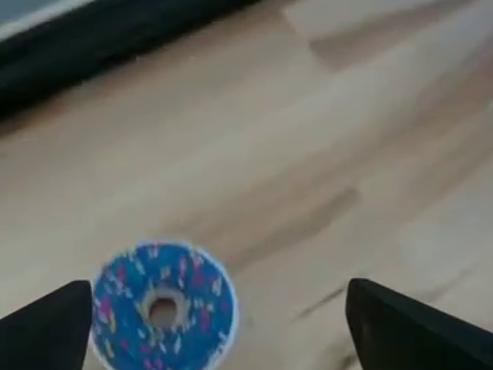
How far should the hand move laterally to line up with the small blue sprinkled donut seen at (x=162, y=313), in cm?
Probably 1.6 cm left.
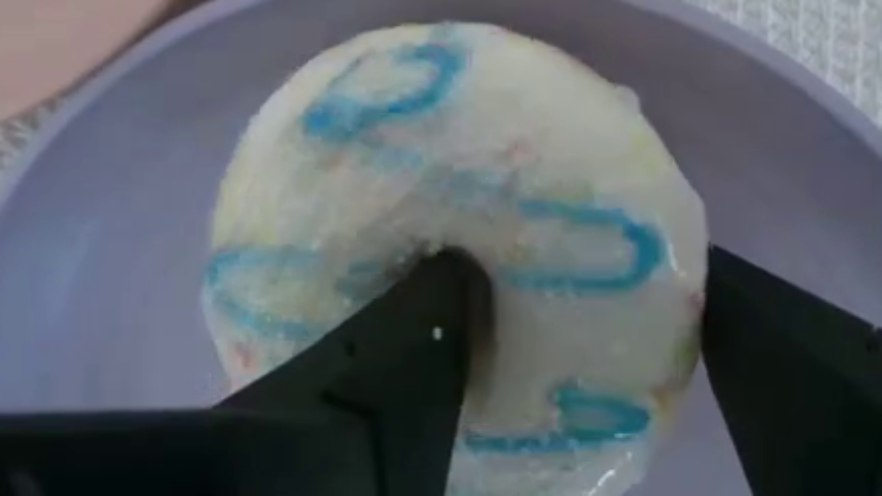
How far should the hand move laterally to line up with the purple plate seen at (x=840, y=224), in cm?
Probably 4.3 cm right.
